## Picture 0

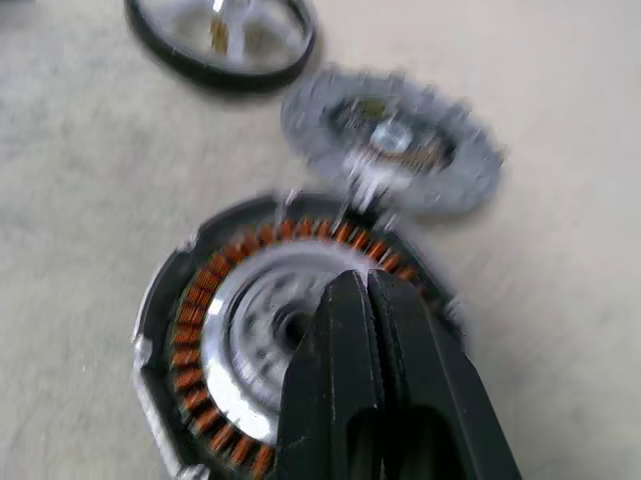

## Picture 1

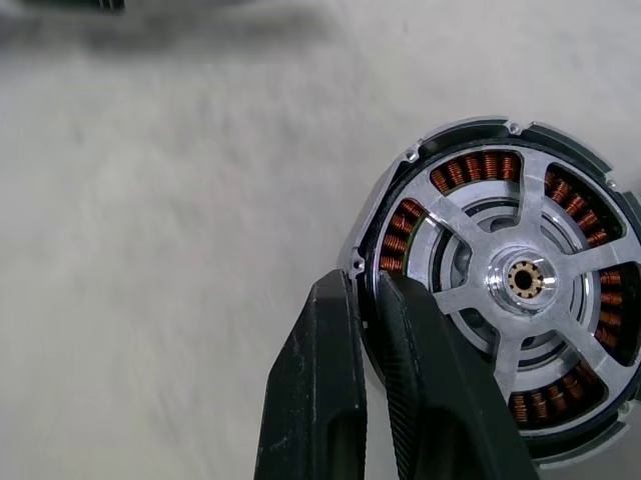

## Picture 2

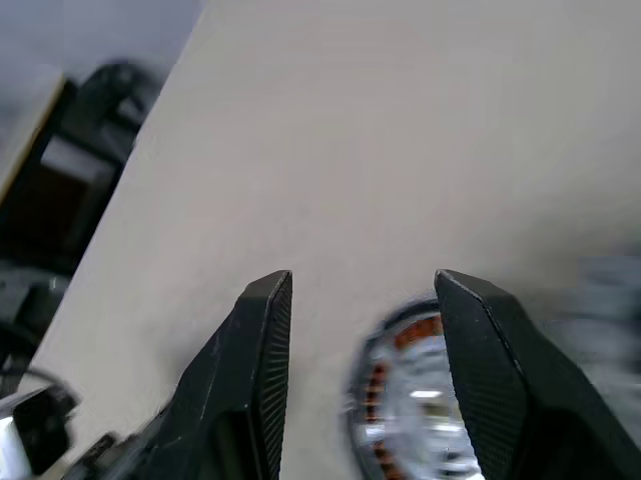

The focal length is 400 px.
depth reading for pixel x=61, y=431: 22 centimetres.
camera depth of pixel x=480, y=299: 8 centimetres.
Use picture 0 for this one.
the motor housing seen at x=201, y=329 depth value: 11 centimetres.
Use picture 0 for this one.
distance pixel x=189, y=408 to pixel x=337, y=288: 6 centimetres.
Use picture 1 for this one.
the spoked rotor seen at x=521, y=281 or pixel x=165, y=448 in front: The spoked rotor seen at x=521, y=281.
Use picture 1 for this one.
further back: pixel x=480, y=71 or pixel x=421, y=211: Pixel x=480, y=71.
